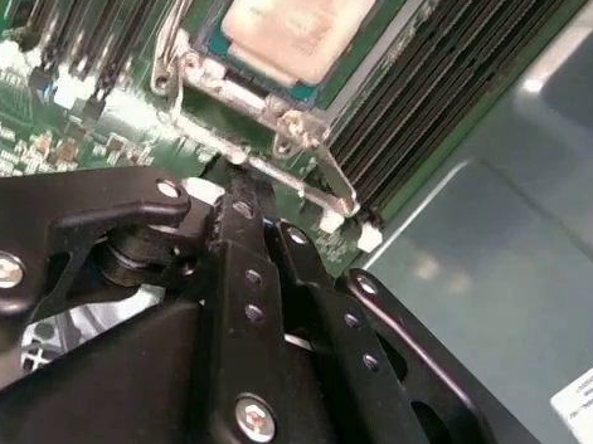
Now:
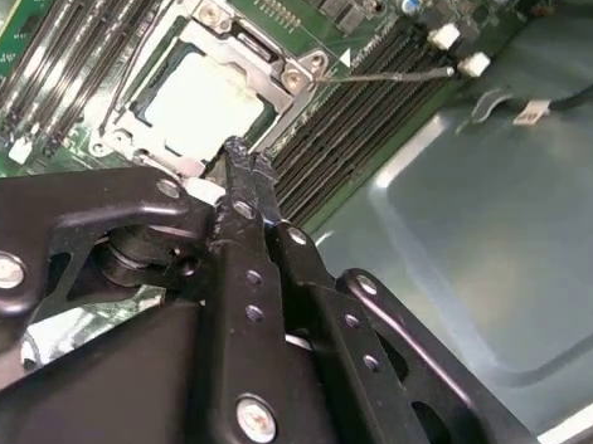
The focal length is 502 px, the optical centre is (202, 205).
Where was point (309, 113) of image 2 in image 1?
[432, 3]
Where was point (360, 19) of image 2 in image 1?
out of view
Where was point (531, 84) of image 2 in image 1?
out of view
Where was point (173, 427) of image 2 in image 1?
on the gripper
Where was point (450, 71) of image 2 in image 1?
out of view
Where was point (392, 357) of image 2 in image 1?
on the gripper
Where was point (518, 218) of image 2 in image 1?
out of view
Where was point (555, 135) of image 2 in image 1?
out of view
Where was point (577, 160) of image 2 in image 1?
out of view
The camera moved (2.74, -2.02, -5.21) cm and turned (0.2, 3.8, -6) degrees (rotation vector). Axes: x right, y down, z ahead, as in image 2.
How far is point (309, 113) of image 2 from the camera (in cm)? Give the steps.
Match in image 1: (432, 3)
Lens distortion: small
With the camera's turn undone = (432, 3) rotated by (-0.2, -3.8, 6) degrees = (412, 33)
Parallax in x = 412 - 309 = 103 px
Pixels from centre = 412 - 202 = 210 px
Depth = (focal length * move right - pixels from centre * move ahead) / parallax = (502 * 2.74 - 210 * (-5.21)) / 103 = (1375.48 - (-1094.1)) / 103 = 2469.58 / 103 = 24.0 cm
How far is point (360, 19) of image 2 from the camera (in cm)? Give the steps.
Match in image 1: out of view, so can't triangulate
Estimated depth: about 20.8 cm
